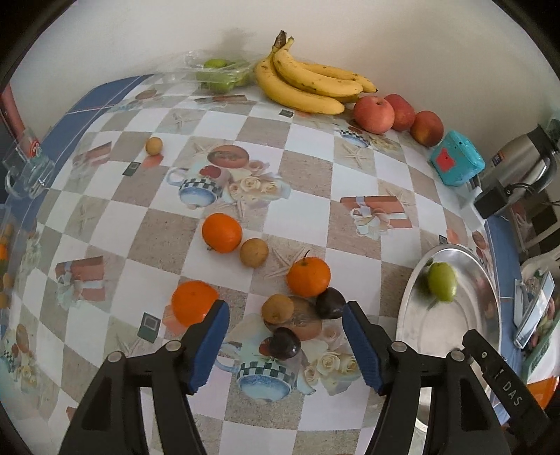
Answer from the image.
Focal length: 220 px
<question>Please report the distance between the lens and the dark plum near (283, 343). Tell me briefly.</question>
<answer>The dark plum near (283, 343) lies at roughly 15.8 cm from the camera.</answer>
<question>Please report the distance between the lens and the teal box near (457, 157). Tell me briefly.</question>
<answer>The teal box near (457, 157) lies at roughly 25.3 cm from the camera.</answer>
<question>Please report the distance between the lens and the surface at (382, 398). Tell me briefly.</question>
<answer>The surface at (382, 398) lies at roughly 16.0 cm from the camera.</answer>
